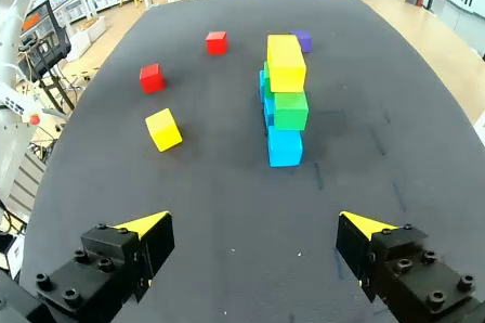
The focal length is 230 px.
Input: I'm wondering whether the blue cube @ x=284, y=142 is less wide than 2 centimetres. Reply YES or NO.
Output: NO.
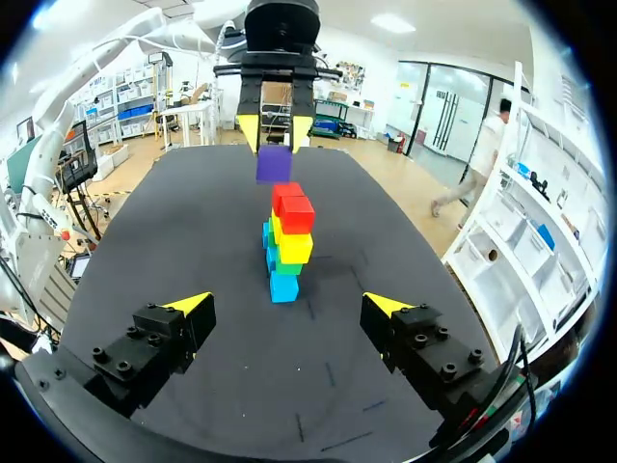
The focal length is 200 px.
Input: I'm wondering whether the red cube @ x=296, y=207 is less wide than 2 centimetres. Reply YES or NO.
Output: NO.
